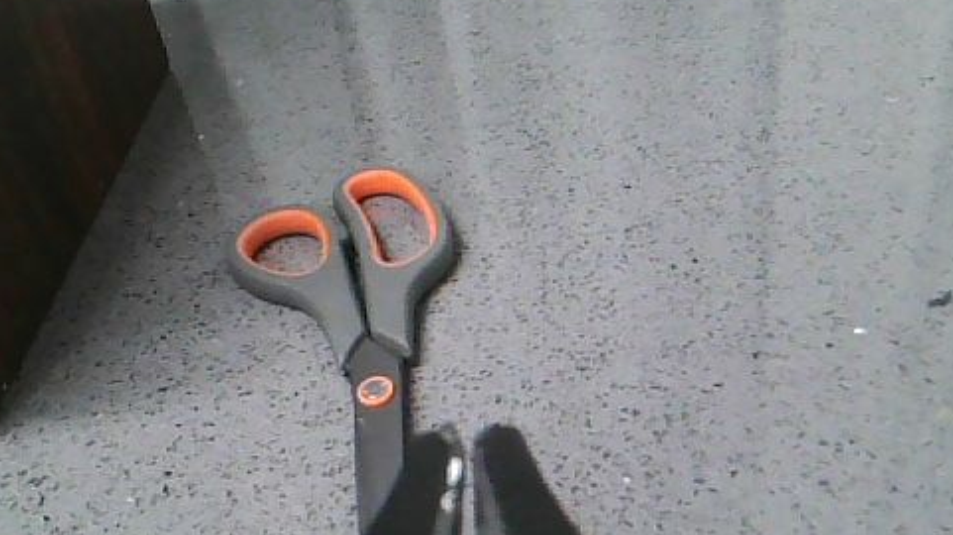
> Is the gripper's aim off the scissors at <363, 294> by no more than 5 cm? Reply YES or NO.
NO.
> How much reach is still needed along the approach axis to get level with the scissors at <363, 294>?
19.5 cm.
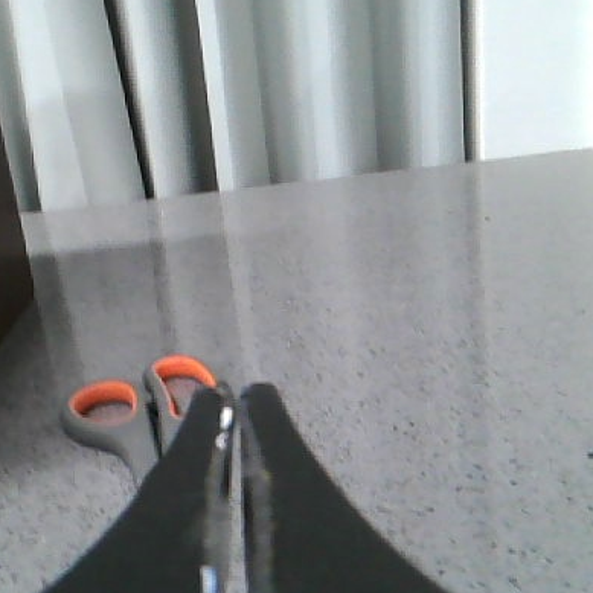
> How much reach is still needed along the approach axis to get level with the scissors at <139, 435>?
17.4 cm.
